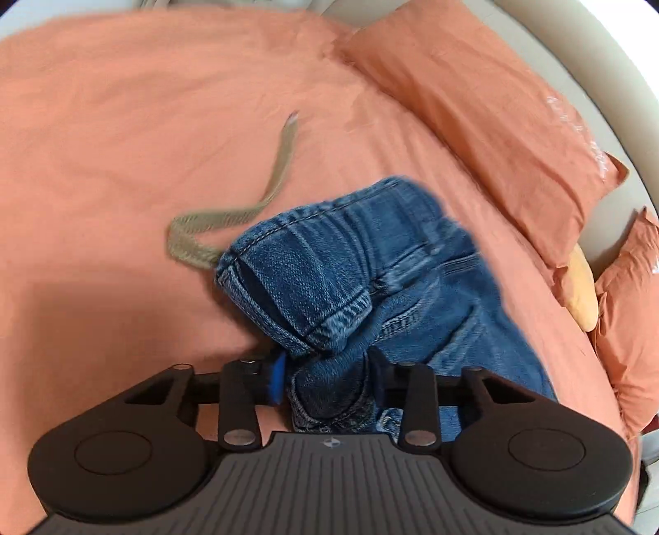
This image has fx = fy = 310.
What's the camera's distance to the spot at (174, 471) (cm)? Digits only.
5
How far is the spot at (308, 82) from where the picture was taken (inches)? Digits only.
13
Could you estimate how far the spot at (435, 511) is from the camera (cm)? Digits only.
4
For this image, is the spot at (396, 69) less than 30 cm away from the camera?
no
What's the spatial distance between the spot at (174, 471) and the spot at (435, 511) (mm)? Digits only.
51
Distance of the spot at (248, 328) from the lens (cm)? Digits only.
16
